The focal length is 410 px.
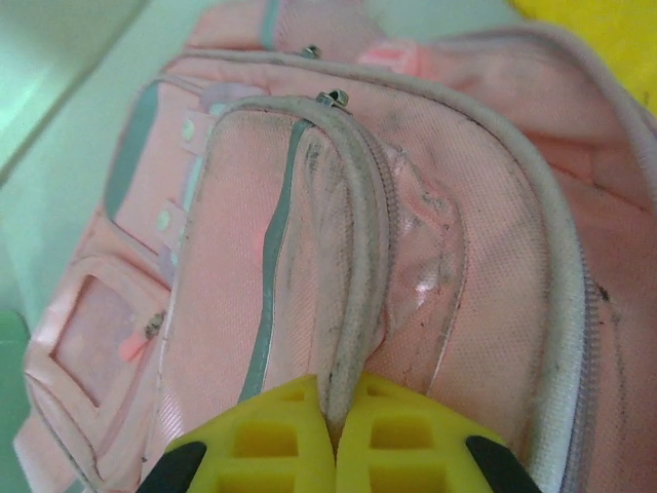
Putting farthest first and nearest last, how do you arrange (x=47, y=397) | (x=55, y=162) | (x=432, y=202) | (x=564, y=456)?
(x=55, y=162), (x=47, y=397), (x=432, y=202), (x=564, y=456)

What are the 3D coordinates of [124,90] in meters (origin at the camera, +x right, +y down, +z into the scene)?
(-0.210, -0.159, 0.411)

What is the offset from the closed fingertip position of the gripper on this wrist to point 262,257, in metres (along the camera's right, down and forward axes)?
(-0.021, -0.032, 0.024)

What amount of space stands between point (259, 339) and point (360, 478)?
6.7 cm

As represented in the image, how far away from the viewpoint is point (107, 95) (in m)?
0.422

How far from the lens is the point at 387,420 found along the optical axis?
0.071 m

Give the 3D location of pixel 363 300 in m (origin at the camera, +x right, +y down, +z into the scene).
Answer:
(0.006, 0.010, 0.075)

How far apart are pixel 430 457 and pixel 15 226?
0.524 m

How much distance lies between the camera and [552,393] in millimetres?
72

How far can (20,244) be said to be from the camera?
42.8 cm

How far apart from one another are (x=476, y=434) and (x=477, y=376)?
0.020 m

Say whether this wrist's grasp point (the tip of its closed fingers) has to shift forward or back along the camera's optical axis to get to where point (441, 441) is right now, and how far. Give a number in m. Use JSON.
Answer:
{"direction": "back", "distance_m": 0.031}

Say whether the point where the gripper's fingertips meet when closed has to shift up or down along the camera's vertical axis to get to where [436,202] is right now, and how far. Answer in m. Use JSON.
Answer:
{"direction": "up", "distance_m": 0.045}

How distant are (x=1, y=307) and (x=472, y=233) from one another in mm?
497

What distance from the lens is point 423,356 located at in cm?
9.0

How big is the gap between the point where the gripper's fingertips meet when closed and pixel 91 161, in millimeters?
416

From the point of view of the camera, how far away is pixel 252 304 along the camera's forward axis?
0.393 ft

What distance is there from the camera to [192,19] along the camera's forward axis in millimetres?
390

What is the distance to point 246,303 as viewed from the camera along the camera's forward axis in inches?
4.78

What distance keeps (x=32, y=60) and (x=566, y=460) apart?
55.1 centimetres

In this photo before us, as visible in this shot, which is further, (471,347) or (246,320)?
(246,320)

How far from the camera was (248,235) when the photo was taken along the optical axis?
4.79 inches

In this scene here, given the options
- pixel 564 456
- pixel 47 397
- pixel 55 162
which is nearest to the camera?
pixel 564 456

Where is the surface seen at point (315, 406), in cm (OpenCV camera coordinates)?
(-0.2, 3.0, 7.5)

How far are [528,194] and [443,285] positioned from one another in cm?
2.8

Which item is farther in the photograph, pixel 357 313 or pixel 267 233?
pixel 267 233

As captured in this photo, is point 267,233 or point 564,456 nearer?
point 564,456
